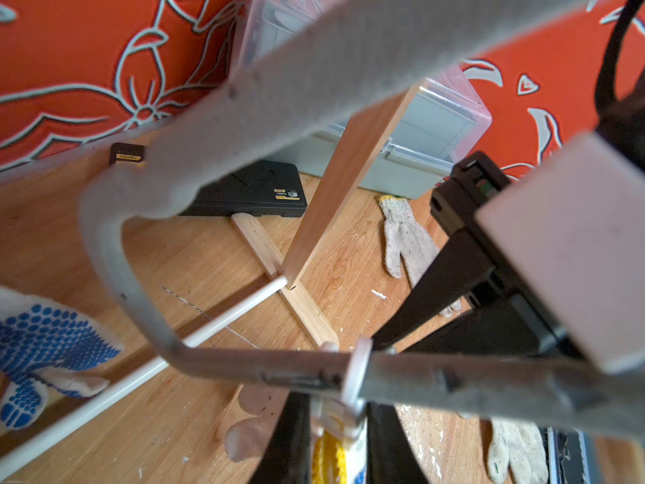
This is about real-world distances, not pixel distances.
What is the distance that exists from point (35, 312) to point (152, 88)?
1.190ft

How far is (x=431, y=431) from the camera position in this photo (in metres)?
0.35

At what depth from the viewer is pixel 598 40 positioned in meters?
0.43

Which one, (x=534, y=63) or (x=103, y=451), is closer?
(x=103, y=451)

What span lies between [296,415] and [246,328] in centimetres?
26.8

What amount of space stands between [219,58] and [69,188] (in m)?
0.29

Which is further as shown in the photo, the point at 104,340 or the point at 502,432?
the point at 502,432

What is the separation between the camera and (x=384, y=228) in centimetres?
50.1

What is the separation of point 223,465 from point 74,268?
0.23 m

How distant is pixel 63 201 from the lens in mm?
313

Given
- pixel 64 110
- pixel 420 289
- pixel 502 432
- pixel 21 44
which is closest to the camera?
pixel 420 289

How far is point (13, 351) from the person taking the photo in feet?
0.50

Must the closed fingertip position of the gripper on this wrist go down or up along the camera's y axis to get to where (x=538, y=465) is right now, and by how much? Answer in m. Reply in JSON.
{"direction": "down", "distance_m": 0.252}

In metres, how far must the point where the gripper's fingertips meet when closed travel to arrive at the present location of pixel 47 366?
0.20

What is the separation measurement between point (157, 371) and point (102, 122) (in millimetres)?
316

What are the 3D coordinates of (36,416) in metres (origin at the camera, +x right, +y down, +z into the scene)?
(-0.223, 0.127, 0.227)

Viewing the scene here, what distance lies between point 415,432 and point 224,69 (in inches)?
23.80

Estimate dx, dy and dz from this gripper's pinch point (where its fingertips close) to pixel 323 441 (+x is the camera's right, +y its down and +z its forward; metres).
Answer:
(-0.005, 0.012, -0.008)

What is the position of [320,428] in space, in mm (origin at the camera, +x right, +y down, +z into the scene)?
(0, 56, 89)

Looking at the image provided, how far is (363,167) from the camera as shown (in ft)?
0.63

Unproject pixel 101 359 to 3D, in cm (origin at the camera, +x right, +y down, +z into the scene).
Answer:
(-17.4, 8.6, 22.5)

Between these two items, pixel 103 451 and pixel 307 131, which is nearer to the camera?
pixel 307 131

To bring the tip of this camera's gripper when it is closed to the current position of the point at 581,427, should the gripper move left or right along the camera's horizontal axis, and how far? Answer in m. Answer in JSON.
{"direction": "right", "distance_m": 0.053}

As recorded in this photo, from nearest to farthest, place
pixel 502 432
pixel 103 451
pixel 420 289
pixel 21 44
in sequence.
1. pixel 420 289
2. pixel 103 451
3. pixel 21 44
4. pixel 502 432

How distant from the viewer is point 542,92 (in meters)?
0.51

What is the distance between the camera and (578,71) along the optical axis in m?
0.47

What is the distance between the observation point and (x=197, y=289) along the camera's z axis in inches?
12.77
